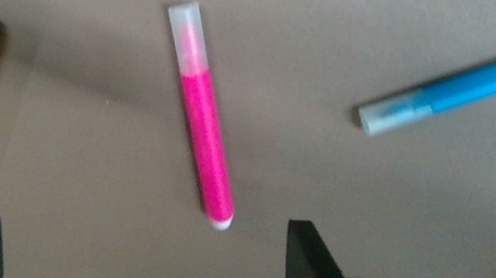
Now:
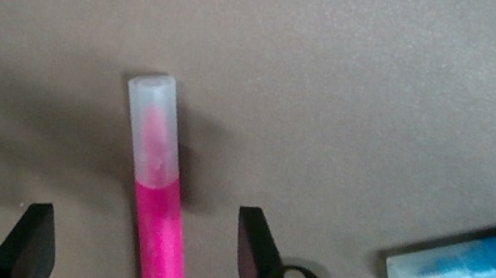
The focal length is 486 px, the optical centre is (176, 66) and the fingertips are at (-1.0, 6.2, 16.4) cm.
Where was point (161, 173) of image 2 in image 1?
[197, 66]
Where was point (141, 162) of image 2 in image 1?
[183, 60]
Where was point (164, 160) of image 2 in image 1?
[197, 57]
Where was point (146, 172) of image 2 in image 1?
[186, 66]
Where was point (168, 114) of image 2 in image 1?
[196, 26]
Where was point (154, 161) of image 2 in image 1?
[191, 58]
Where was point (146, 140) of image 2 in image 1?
[184, 45]
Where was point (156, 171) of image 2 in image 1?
[193, 65]
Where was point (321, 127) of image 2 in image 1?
[301, 24]
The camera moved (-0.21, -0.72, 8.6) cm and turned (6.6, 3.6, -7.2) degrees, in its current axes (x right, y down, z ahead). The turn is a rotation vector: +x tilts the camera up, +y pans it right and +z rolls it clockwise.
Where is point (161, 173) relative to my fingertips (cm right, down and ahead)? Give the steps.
Match in image 1: (197, 66)
Lens distortion: small
Without the rotation = (197, 66) rotated by (-6.6, -3.6, 7.2) degrees = (163, 123)
Shift in y = 123 - 173 = -50 px
Pixels from centre = 123 - 66 = 57 px
Depth = (focal length * move down - pixels from centre * move ahead) / shift = (486 * (-0.72) - 57 * 8.6) / (-50) = (-349.92 - 490.2) / (-50) = -840.12 / (-50) = 16.8 cm
Right of the camera = (x - centre x) * depth / focal length = (161 - 176) * 16.8 / 486 = -0.5 cm
Down from the camera = (y - centre y) * depth / focal length = (173 - 66) * 16.8 / 486 = 3.7 cm
From the fingertips = (right, down, depth) - fingertips = (-0.5, 3.7, 16.8) - (-1.0, 6.2, 16.4) = (0.5, -2.5, 0.4) cm
Between the fingers? no
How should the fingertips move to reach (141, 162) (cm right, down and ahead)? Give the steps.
Match in image 1: (183, 60)
Lens distortion: small
Without the rotation = (183, 60) rotated by (-6.6, -3.6, 7.2) degrees = (150, 115)
Shift in y = 115 - 162 = -47 px
Pixels from centre = 115 - 66 = 49 px
Depth = (focal length * move down - pixels from centre * move ahead) / shift = (486 * (-0.72) - 49 * 8.6) / (-47) = (-349.92 - 421.4) / (-47) = -771.32 / (-47) = 16.4 cm
Right of the camera = (x - centre x) * depth / focal length = (141 - 176) * 16.4 / 486 = -1.2 cm
Down from the camera = (y - centre y) * depth / focal length = (162 - 66) * 16.4 / 486 = 3.2 cm
From the fingertips = (right, down, depth) - fingertips = (-1.2, 3.2, 16.4) - (-1.0, 6.2, 16.4) = (-0.2, -3.0, 0.0) cm
Between the fingers? no
